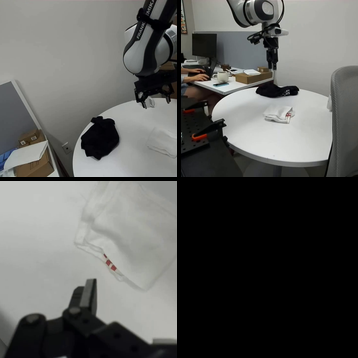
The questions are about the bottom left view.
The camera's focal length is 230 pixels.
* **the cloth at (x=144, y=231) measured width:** 188 mm
